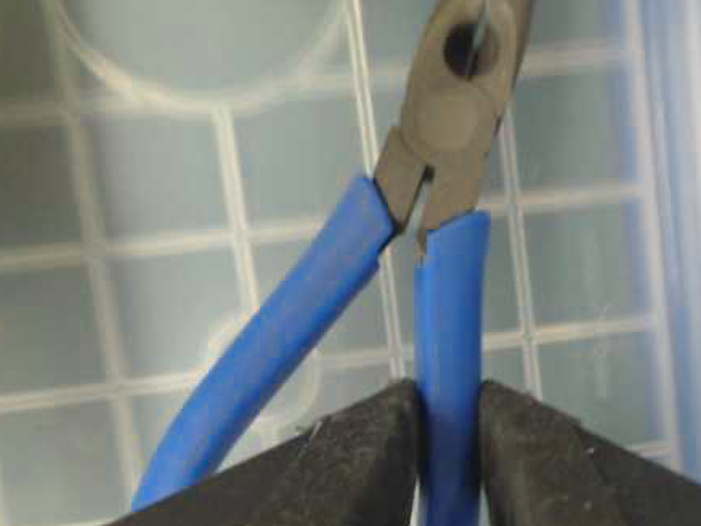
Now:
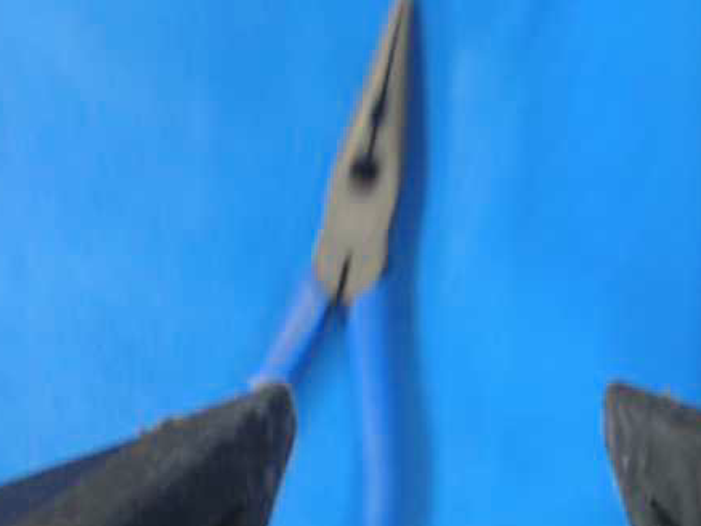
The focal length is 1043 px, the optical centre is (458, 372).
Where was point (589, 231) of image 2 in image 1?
out of view
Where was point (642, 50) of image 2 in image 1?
out of view
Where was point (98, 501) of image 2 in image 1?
on the gripper
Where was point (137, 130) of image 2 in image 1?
out of view
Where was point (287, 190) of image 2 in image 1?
out of view
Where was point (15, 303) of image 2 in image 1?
out of view
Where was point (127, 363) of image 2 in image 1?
out of view
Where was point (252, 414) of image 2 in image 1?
on the gripper
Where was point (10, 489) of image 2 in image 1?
on the gripper
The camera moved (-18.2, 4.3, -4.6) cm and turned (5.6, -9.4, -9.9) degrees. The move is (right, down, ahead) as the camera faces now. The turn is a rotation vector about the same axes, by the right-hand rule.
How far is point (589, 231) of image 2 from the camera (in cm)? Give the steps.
Same point in image 1: out of view, so can't triangulate
Depth by eye ≈ 24.2 cm
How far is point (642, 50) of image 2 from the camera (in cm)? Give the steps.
Same point in image 1: out of view, so can't triangulate
Depth by eye ≈ 24.2 cm
